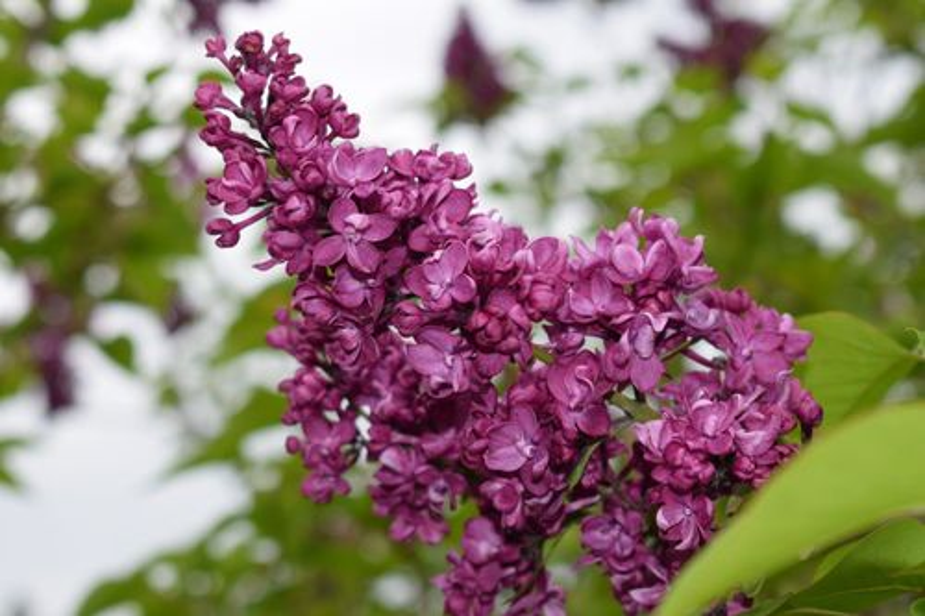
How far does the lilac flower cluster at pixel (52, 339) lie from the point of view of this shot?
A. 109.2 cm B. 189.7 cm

B

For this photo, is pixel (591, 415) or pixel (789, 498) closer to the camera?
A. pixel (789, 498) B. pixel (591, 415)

A

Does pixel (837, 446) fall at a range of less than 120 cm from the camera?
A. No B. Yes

B

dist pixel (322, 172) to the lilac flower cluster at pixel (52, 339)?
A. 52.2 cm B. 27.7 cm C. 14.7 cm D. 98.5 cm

D

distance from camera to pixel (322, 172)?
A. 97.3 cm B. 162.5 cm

A

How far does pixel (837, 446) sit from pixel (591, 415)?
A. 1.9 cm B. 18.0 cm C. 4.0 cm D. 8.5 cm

B

